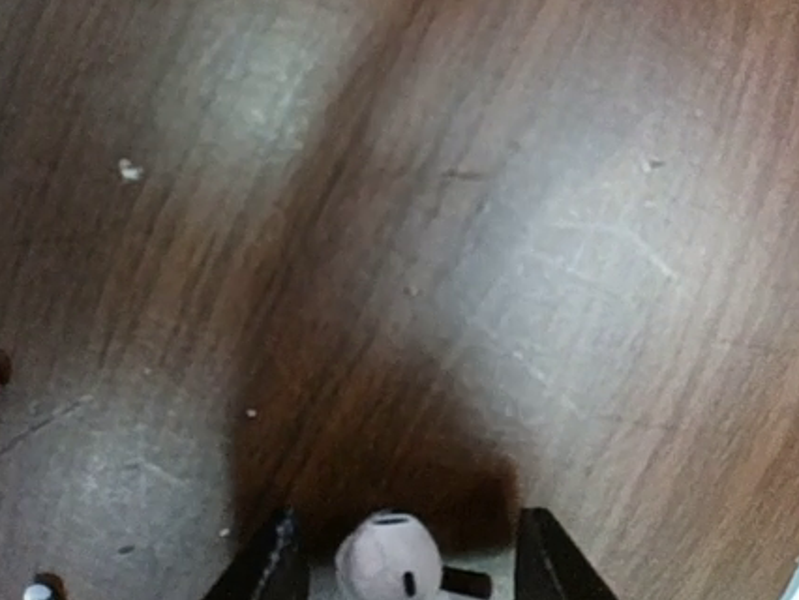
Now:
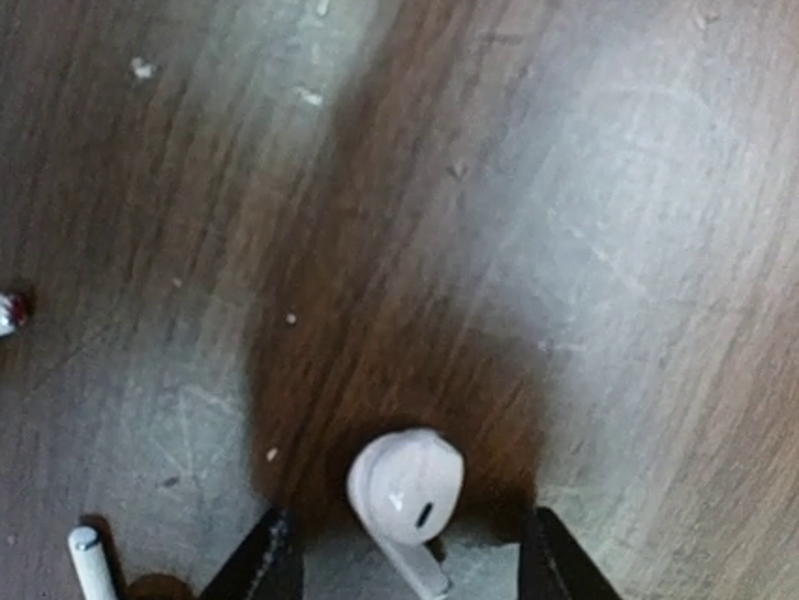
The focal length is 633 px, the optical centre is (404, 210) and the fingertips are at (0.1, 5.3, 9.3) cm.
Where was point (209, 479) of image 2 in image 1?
[163, 550]
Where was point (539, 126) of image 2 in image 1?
[489, 257]
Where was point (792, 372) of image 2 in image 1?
[709, 480]
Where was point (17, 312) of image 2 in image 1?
out of view
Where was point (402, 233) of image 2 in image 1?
[357, 345]
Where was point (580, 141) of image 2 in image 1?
[525, 272]
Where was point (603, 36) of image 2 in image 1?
[554, 177]
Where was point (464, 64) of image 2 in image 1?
[426, 197]
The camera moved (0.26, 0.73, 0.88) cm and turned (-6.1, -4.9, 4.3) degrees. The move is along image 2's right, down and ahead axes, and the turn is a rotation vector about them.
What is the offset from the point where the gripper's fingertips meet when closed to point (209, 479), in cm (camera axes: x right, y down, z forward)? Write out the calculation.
Match in image 1: (163, 550)
Lens distortion: too large to triangulate
Depth ≈ 9.3 cm
Right of the camera ≈ -3.2 cm
Down from the camera ≈ 4.4 cm
Offset = (right, down, depth) − fingertips = (-3.2, 4.4, 9.3) − (0.1, 5.3, 9.3) = (-3.3, -0.9, 0.0) cm
Would closing now pinch that exact spot? maybe
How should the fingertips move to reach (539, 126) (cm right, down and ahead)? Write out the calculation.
Match in image 1: (489, 257)
Lens distortion: small
Without the rotation = (489, 257) rotated by (6.1, 4.9, -4.3) degrees = (546, 181)
Shift in y = 181 − 126 = 55 px
Pixels from centre = 181 − 210 = -29 px
Depth = (focal length × move down − pixels from centre × move ahead) / shift = (633 × 0.73 − (-29) × 0.88) / 55 = (462.09 − (-25.52)) / 55 = 487.61 / 55 = 8.9 cm
Right of the camera = (x − centre x) × depth / focal length = (539 − 404) × 8.9 / 633 = 1.9 cm
Down from the camera = (y − centre y) × depth / focal length = (126 − 210) × 8.9 / 633 = -1.2 cm
Offset = (right, down, depth) − fingertips = (1.9, -1.2, 8.9) − (0.1, 5.3, 9.3) = (1.8, -6.5, -0.4) cm
Would closing now pinch that exact spot? no
